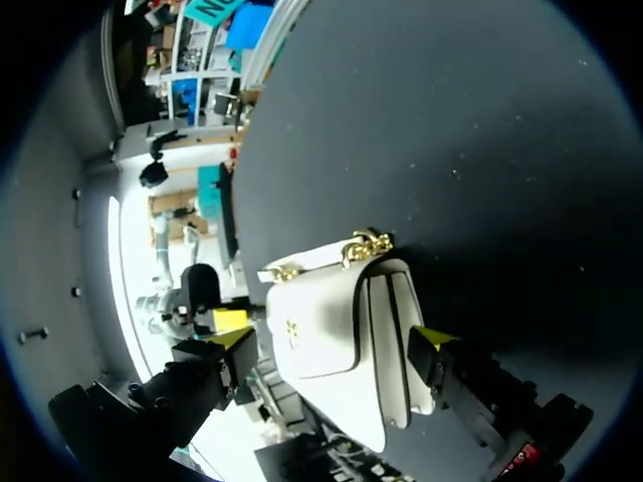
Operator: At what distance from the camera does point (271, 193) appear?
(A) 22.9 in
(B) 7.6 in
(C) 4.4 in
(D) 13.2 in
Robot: D
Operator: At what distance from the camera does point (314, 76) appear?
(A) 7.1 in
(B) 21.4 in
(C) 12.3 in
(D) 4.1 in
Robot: A
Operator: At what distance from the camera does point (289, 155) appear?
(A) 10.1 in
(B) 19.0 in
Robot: A
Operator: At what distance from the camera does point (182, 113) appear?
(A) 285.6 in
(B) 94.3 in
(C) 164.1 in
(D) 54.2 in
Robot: B
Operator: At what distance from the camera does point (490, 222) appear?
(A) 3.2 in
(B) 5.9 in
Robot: A
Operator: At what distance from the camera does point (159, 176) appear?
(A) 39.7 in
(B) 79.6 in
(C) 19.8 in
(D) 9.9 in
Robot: B
